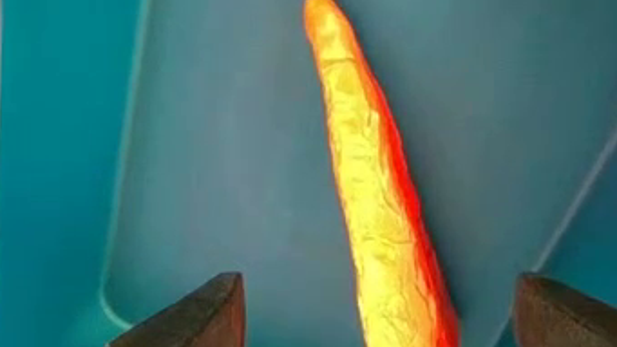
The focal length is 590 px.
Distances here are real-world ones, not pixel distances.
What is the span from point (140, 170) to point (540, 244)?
6.29 inches

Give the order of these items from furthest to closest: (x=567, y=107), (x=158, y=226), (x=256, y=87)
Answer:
1. (x=158, y=226)
2. (x=256, y=87)
3. (x=567, y=107)

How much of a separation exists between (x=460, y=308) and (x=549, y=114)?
8.5 cm

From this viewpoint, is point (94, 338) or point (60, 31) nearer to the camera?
point (60, 31)

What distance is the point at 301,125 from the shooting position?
0.218 meters

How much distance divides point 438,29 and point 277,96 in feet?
0.202

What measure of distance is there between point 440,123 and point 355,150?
1.41 inches

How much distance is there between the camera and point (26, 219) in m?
0.191

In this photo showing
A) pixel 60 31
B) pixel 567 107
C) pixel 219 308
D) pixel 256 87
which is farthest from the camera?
pixel 256 87

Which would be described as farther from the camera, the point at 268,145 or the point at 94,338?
the point at 94,338

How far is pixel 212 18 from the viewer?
210 millimetres

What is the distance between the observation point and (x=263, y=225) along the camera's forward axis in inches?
9.40

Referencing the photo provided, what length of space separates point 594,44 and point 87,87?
166 mm

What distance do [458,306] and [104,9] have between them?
0.169 meters

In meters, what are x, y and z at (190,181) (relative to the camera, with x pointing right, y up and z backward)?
(-0.047, -0.004, -0.238)

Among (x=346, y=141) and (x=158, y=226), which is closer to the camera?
(x=346, y=141)

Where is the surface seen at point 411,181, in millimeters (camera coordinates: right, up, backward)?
(38, -3, -217)

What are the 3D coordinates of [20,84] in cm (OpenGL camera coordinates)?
(-7.9, 2.4, -16.3)

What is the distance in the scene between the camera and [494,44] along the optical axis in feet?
0.633

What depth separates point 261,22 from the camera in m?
0.207

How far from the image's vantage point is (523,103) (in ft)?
0.650

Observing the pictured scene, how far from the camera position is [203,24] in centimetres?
21.2

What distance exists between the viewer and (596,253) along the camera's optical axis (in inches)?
7.38
